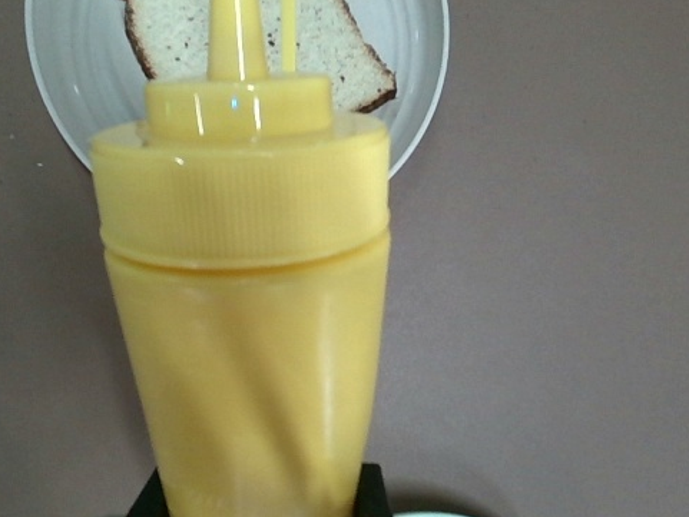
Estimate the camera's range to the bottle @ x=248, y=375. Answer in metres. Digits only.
0.105
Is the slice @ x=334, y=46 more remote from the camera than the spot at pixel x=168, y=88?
yep
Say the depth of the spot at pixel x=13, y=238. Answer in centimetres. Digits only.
27.2
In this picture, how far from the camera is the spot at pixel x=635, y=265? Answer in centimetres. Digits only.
33.2
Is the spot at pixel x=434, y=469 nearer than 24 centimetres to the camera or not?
nope
